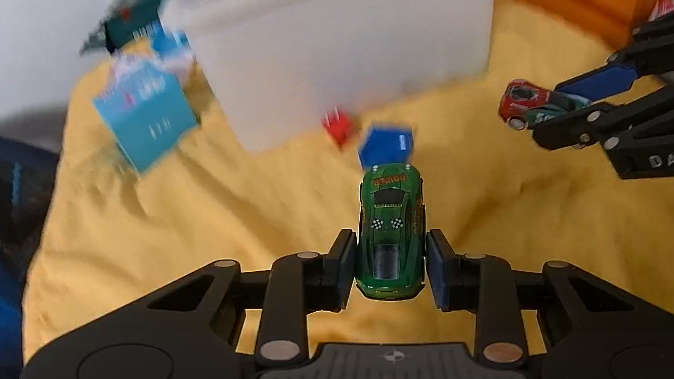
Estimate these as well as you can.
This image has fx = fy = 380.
Question: If the camera fired its flash, would the small red block at (x=340, y=123) catch less of that light than the green toy car?
Answer: yes

Question: On which side should I place a label so it stays clear of the light blue box at (x=145, y=113), left or right?
Answer: right

Question: Photographed from the same distance, which would take up more pixels in the image, the green toy car or the white plastic bin at (x=340, y=27)?
Answer: the white plastic bin

